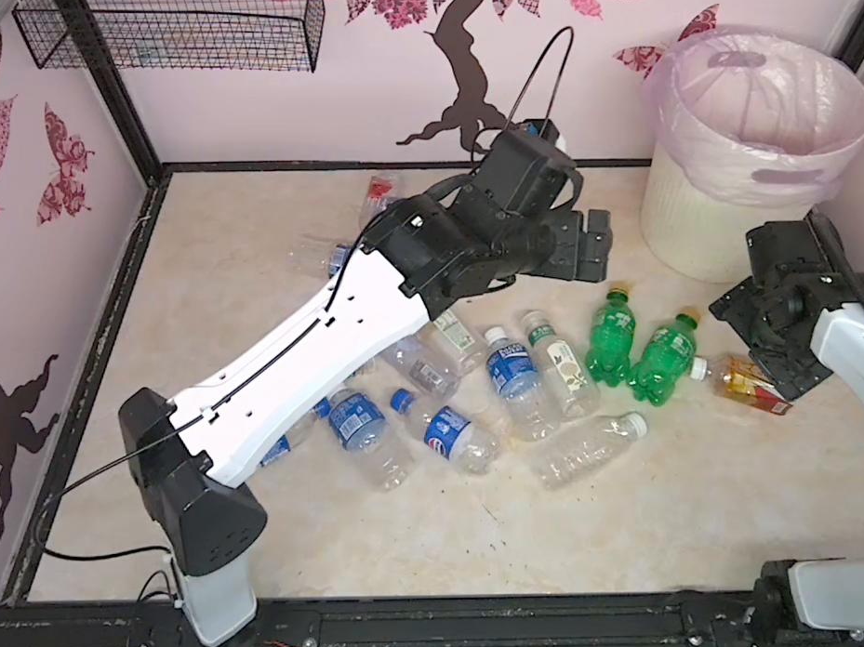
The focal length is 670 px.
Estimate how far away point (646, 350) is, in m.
0.953
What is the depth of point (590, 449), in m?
0.894
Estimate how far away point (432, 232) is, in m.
0.492
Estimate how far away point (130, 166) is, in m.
1.210
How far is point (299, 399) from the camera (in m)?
0.464
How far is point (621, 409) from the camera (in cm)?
93.0
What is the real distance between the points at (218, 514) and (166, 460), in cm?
7.1
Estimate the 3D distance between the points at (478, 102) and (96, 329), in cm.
73.3
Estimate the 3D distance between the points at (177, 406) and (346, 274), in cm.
14.0
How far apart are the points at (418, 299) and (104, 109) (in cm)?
87.8
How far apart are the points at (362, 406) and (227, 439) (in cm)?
45.1
